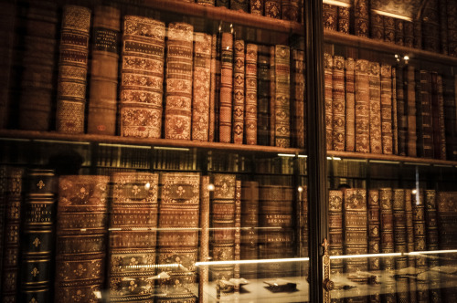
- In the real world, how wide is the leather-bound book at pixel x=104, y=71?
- About 60 millimetres
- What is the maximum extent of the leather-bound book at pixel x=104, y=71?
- About 285 millimetres
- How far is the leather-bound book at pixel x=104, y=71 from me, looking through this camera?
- About 1104 millimetres
